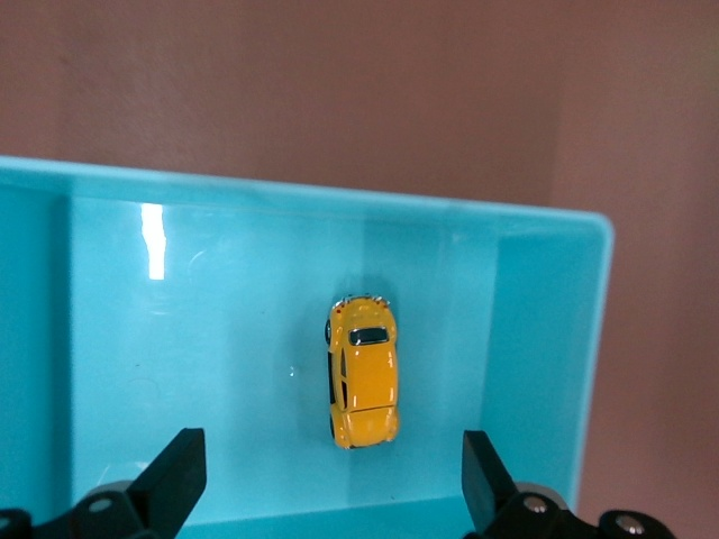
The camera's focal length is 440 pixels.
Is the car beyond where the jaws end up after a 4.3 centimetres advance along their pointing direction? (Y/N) Y.
